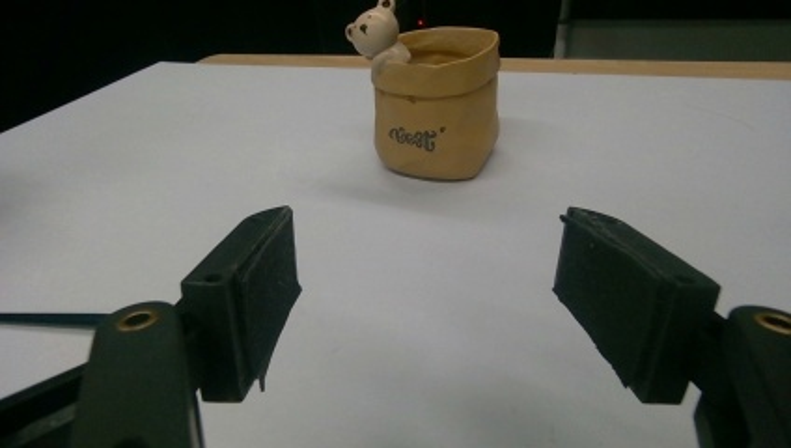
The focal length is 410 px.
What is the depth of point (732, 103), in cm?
29.1
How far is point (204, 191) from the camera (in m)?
0.303
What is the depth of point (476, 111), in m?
0.235
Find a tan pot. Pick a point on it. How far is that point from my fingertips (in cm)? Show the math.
Where the fingertips would meet: at (426, 247), depth ≈ 11.2 cm
Tan pot: at (437, 122), depth ≈ 23.5 cm
Ahead = object depth - fingertip depth = 23.5 - 11.2 = 12.3 cm
Right of the fingertips ≈ 1.6 cm
Down from the fingertips ≈ -6.5 cm
Distance = sqrt(ahead^2 + right^2 + down^2) = sqrt(12.3^2 + 1.6^2 + (-6.5)^2) = 14.0 cm
